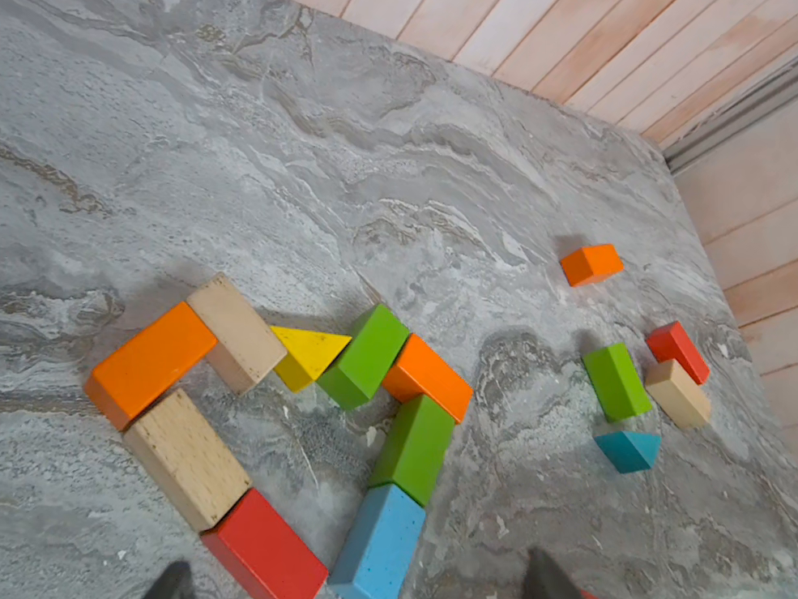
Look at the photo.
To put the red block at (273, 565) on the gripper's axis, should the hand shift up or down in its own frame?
down
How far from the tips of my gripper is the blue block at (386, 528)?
22.6 cm
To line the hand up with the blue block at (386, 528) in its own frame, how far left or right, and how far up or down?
1.5 cm right, 17.1 cm down
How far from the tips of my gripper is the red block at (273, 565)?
19.6 cm
